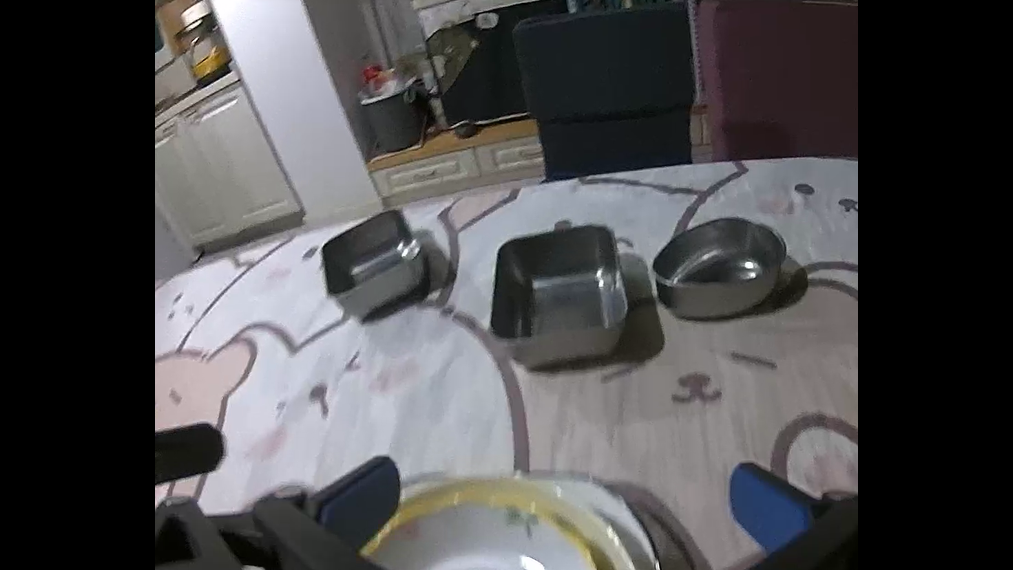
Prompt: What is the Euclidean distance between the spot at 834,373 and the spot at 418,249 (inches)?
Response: My estimate is 15.3 in.

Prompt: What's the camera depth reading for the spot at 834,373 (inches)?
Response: Looks like 12.6 in.

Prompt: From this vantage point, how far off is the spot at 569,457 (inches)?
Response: It's roughly 13.2 in from the lens.

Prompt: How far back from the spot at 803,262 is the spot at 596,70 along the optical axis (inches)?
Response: The gap is 26.4 in.

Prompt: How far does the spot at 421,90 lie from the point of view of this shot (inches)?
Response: Estimated at 88.0 in.

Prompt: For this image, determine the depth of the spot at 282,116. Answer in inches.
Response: About 84.3 in from the camera.

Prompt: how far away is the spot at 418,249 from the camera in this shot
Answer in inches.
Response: About 19.8 in.

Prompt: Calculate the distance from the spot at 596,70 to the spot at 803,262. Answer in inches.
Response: That's roughly 32.3 in.

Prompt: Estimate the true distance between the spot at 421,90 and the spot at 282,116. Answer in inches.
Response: I get 25.9 in.

